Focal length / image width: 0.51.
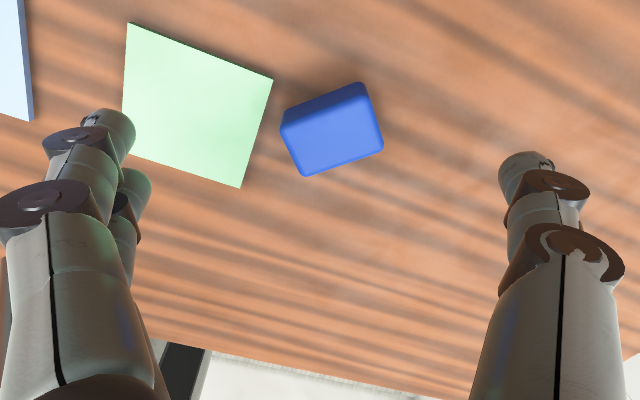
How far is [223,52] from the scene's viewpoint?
0.16 meters

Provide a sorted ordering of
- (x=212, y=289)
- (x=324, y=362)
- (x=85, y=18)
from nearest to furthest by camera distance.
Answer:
1. (x=85, y=18)
2. (x=212, y=289)
3. (x=324, y=362)

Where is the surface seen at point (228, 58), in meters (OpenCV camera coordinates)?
(-0.043, -0.067, 0.160)

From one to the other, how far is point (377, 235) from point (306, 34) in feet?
0.42

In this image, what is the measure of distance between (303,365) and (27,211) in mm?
292

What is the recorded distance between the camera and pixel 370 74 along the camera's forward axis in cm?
16.4

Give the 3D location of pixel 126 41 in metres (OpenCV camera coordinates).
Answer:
(-0.086, -0.071, 0.151)

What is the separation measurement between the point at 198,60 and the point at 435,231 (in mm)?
169

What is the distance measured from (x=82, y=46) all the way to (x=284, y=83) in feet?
0.31

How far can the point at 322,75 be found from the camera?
6.46 inches

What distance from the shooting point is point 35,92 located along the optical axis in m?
0.17

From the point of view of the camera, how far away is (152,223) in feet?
0.71

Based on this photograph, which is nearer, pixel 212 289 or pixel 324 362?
pixel 212 289

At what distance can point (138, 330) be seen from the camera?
53 millimetres

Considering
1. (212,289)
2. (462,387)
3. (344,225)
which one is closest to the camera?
(344,225)

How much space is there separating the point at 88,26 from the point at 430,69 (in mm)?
158

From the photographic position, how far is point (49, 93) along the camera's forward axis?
0.556 feet

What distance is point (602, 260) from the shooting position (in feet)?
0.24

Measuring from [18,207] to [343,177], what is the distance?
0.15 metres

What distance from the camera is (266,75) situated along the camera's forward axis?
16.2 centimetres

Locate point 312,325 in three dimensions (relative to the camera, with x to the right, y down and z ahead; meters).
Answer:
(-0.006, 0.103, 0.277)

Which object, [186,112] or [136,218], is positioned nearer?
[136,218]
